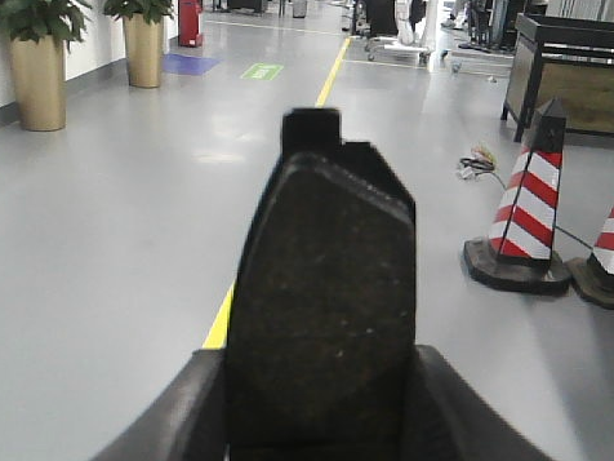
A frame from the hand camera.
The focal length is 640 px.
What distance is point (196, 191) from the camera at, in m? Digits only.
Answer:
2.984
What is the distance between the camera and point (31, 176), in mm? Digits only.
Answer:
3032
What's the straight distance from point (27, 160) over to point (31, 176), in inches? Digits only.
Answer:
9.8
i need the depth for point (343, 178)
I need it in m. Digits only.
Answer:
0.126
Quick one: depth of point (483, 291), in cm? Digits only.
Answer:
231.6
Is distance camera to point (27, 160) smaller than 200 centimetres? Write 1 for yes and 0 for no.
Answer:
0
